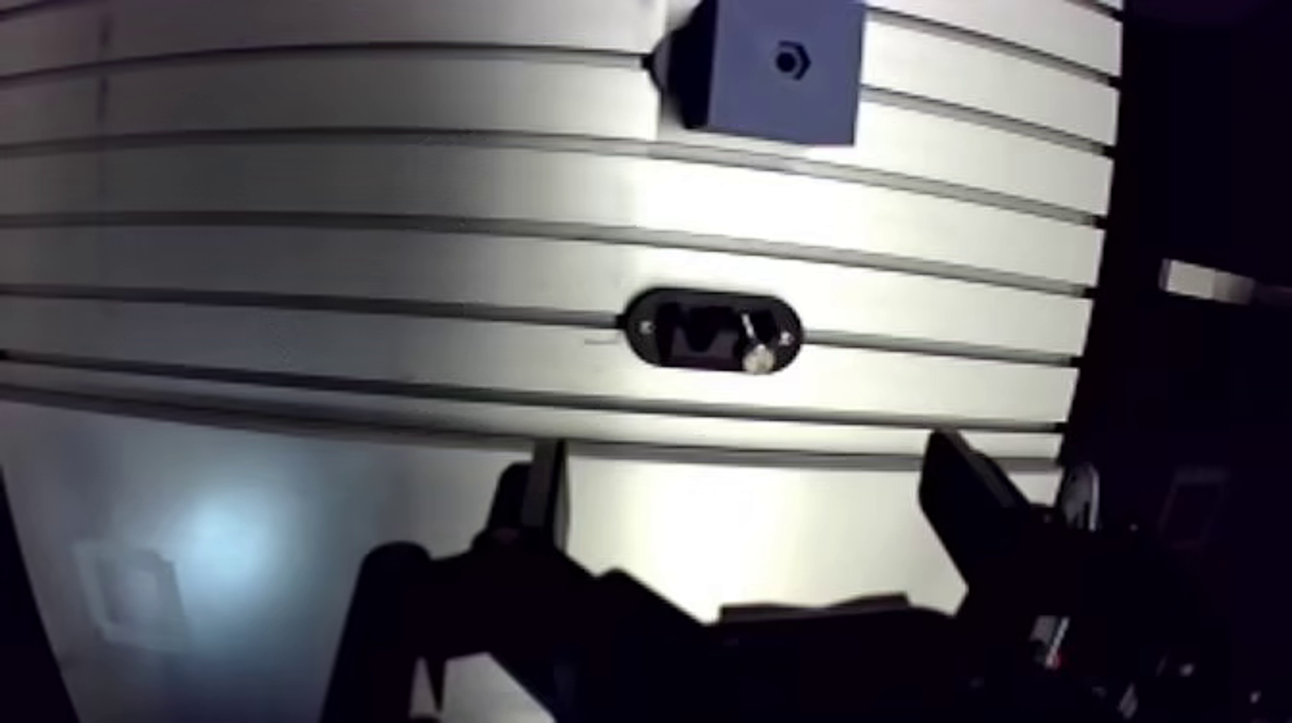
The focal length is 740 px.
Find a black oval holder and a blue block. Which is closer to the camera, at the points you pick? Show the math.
Black oval holder: at (664, 327), depth ≈ 41.4 cm
Blue block: at (760, 99), depth ≈ 32.7 cm
Depths: 32.7 < 41.4
Closer: blue block
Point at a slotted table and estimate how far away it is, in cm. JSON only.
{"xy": [347, 191], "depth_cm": 39.6}
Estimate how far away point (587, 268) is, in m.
0.416
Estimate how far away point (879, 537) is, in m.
0.465
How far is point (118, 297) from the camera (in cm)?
40.6
